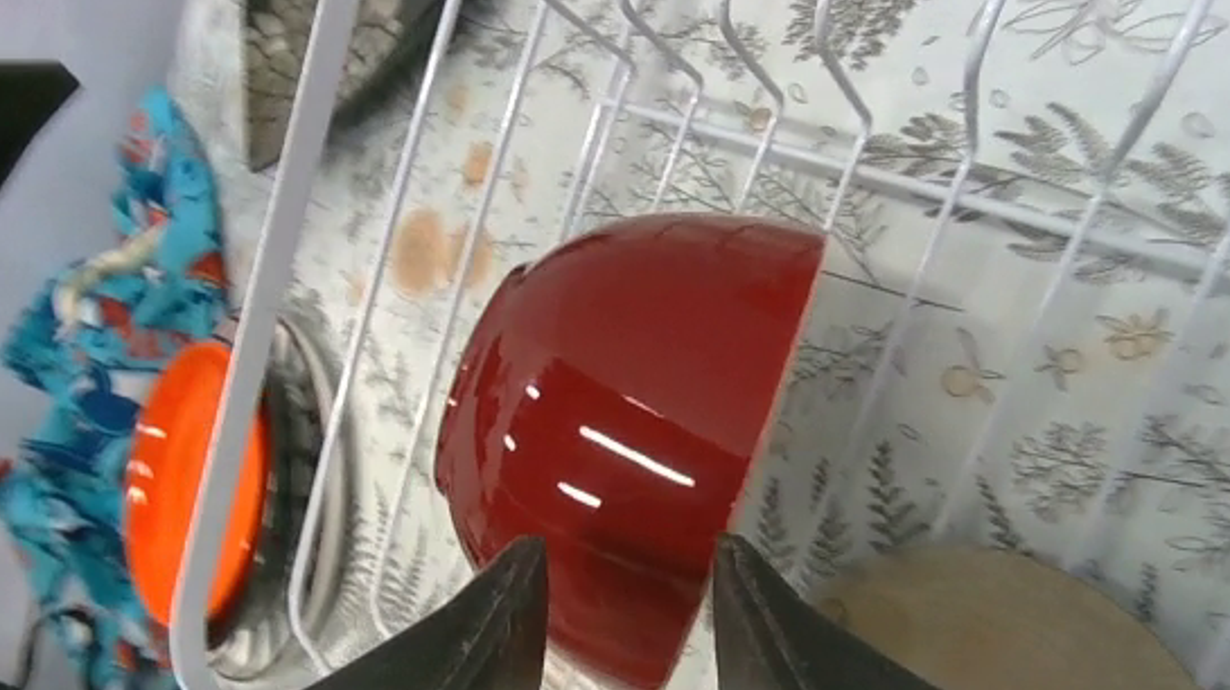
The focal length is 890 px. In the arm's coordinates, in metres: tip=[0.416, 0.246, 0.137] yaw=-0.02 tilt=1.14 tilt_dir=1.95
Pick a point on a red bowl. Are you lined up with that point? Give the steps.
Red bowl: pixel (624, 364)
Spot straight below the gripper: (642, 556)
Error right in the image: about -0.002 m
Error up in the image: about 0.033 m
Image right, in the arm's axes = (cos(yaw), sin(yaw)) = (cos(-0.02), sin(-0.02)) = (1.000, -0.020)
Image up, in the arm's axes = (-sin(yaw), cos(yaw)) = (0.020, 1.000)
Move = error right * image right + error up * image up = -0.002 * (1.000, -0.020) + 0.033 * (0.020, 1.000) = (-0.001, 0.033) m
Goal = tip + move = (0.416, 0.246) + (-0.001, 0.033) = (0.415, 0.279) m
Distance to move = sqrt((-0.001)^2 + 0.033^2) = 0.033 m
Lined up (within 0.02 m)? 0.033 >= 0.02, so no
